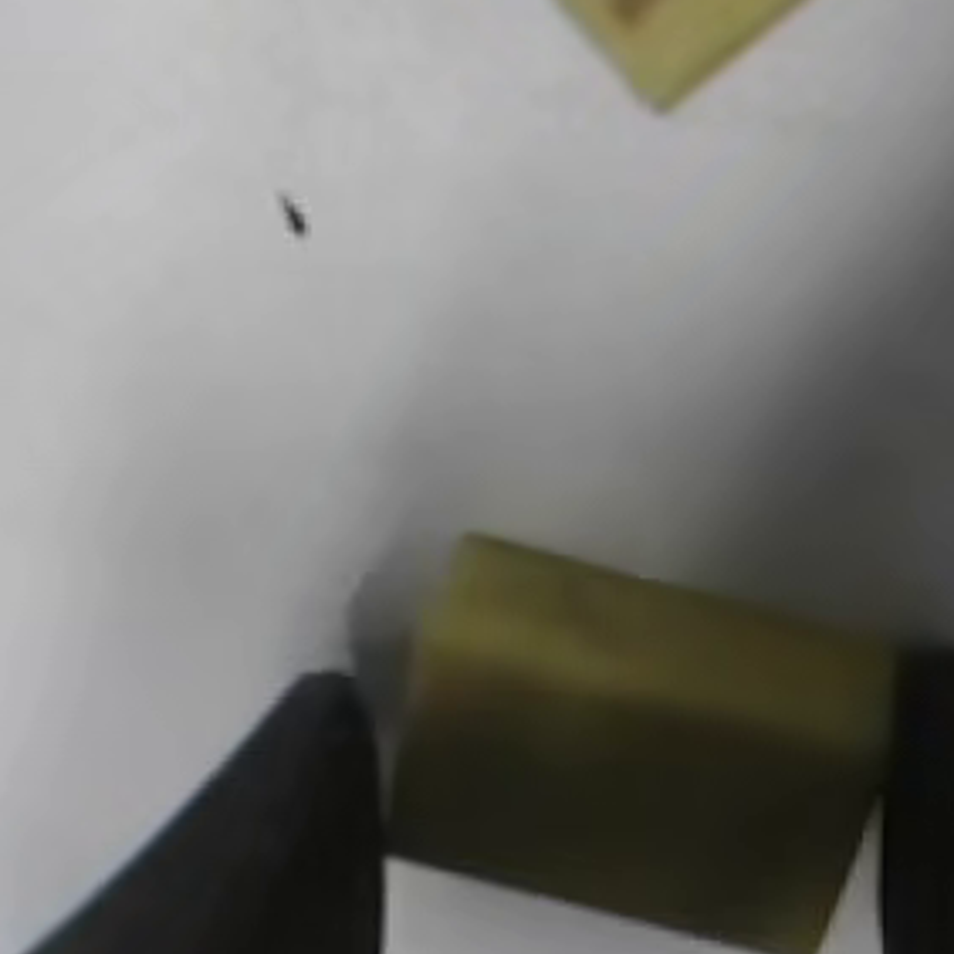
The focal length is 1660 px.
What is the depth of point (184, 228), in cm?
10.9
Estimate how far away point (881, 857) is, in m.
0.122
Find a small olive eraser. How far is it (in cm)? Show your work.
Position in the image: (637, 749)
Opposite edges: (410, 688), (868, 808)
Apparent span = √((868 − 410)² + (808 − 688)²) = 473 px
Physical span ≈ 3.2 cm
Distance = focal length × physical span / apparent span = 1660 × 3.2 / 473 = 11.2 cm
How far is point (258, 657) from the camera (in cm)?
12.6
